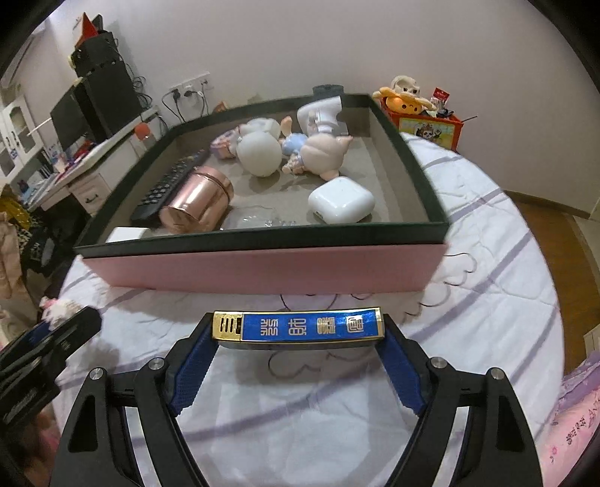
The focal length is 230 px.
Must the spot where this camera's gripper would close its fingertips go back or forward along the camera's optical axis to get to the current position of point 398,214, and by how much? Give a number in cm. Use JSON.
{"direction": "forward", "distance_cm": 3.5}

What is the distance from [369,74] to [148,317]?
112.0 cm

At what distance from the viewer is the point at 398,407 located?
0.310 ft

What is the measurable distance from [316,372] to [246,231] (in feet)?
0.27

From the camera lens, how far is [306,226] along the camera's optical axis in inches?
3.98

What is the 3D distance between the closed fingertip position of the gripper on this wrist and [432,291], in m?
0.09

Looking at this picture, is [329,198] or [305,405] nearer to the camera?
[305,405]

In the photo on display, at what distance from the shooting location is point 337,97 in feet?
0.71

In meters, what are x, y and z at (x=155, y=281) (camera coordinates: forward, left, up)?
(0.153, 0.106, -0.019)

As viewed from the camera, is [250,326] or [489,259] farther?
[489,259]

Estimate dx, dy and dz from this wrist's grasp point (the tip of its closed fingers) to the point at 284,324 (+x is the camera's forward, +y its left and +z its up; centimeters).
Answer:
(-3.0, 0.6, 0.6)

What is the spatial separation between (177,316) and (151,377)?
0.306 ft

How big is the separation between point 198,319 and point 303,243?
9.5 cm

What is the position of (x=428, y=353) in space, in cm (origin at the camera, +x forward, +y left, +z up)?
(10.8, -7.6, -5.6)

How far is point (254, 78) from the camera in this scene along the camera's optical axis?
80.8 centimetres

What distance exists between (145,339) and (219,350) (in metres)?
0.07

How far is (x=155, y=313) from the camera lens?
0.499ft

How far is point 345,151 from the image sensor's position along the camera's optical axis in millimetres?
192

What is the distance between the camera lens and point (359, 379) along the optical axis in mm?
109

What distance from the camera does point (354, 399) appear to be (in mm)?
102

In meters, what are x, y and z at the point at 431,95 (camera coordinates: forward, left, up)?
(0.743, -0.635, 0.755)

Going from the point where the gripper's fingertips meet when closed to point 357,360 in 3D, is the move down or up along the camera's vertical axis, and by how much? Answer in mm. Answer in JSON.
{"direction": "down", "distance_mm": 21}

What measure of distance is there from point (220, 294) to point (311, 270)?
71mm

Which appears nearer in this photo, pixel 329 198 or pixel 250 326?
pixel 250 326

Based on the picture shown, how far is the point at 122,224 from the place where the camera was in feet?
0.64
